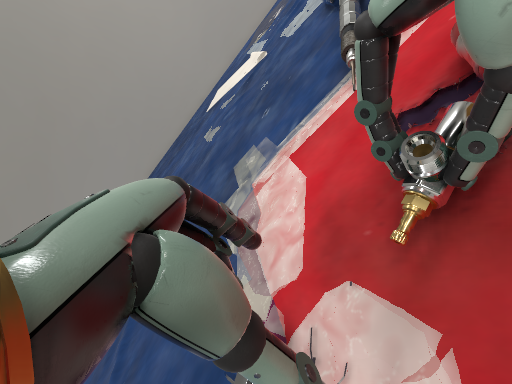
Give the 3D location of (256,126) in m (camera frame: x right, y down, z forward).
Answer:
(0.001, -0.105, 0.480)

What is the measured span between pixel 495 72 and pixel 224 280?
0.117 metres

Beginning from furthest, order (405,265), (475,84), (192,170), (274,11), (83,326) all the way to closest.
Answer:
(274,11) > (192,170) > (475,84) > (405,265) > (83,326)

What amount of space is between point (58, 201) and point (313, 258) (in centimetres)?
125.8

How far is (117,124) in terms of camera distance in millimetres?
1119

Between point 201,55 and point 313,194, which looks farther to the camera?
point 201,55

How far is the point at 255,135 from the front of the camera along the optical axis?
1.514ft

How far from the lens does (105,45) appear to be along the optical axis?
1.018 m

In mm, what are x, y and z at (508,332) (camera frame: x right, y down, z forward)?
(92, 51, 109)

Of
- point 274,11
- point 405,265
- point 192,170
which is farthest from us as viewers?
point 274,11

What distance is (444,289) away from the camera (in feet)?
0.438

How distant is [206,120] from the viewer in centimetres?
86.4

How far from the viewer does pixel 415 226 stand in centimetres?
16.2

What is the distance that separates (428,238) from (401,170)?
0.037 meters

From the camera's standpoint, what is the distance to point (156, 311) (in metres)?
0.073

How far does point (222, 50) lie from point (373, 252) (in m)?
1.106

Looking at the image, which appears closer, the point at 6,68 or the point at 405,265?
the point at 405,265

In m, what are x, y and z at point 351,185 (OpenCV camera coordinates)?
(0.070, -0.005, 0.219)

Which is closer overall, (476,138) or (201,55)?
(476,138)

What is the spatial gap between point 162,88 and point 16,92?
1.547 ft

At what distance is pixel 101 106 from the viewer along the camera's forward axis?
42.68 inches

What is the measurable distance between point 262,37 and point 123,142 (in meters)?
0.644

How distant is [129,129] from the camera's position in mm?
1135
